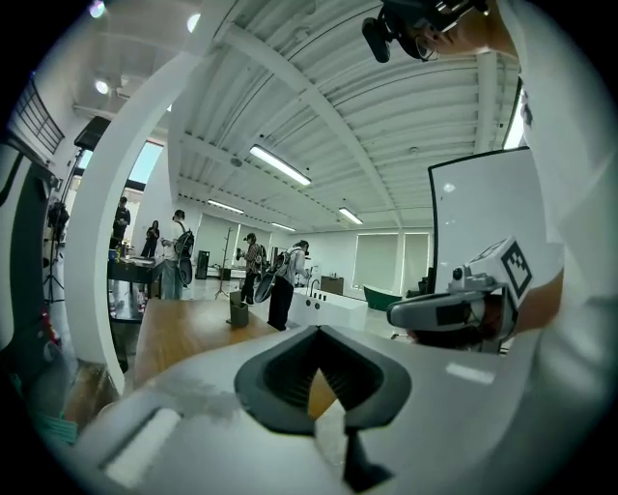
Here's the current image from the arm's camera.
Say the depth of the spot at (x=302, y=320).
2.41 meters
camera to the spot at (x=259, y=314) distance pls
2.71 meters
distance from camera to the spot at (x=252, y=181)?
3.15 meters
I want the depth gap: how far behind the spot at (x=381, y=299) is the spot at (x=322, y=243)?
1.40 meters
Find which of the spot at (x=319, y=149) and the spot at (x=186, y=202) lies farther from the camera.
the spot at (x=186, y=202)
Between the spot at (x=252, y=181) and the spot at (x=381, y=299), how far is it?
4.61 meters
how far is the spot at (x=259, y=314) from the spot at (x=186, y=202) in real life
4.48 meters
